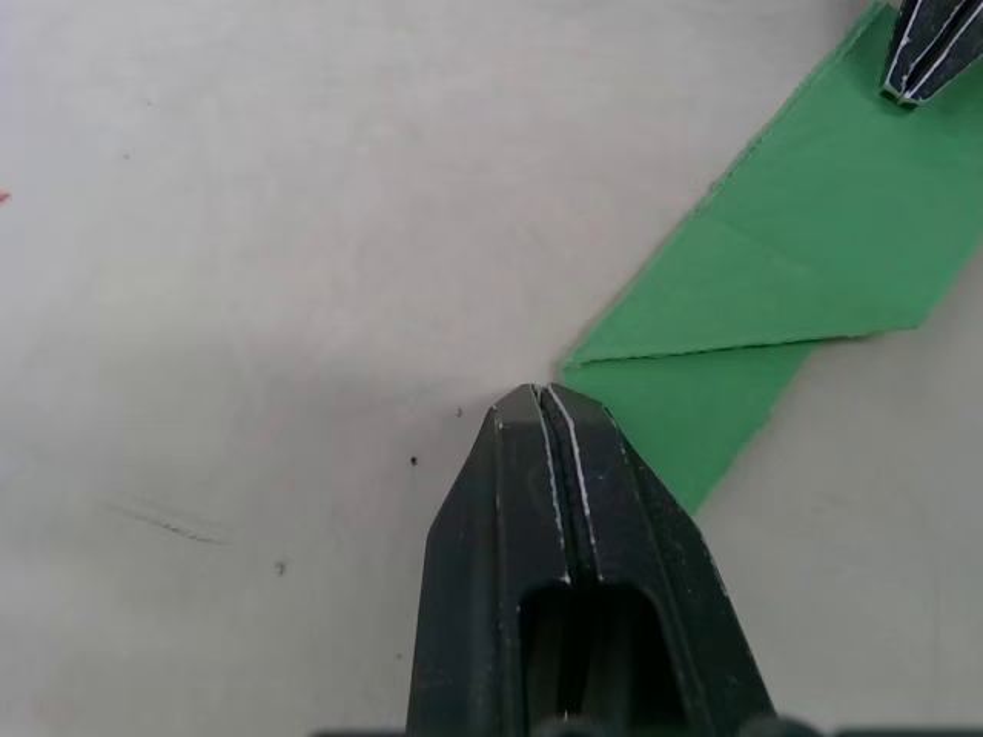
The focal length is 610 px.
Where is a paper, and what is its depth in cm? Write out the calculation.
Position in the image: (840, 223)
Edges: (716, 185), (884, 331)
Size in pixels = sqrt((884 - 716)**2 + (331 - 185)**2) = 223 px
Real size ~ 4.2 cm
Depth = focal length * real size / size in pixels = 610 * 4.2 / 223 = 11.5 cm
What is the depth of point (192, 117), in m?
0.131
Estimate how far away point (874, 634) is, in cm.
9.5
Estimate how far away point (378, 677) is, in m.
0.087
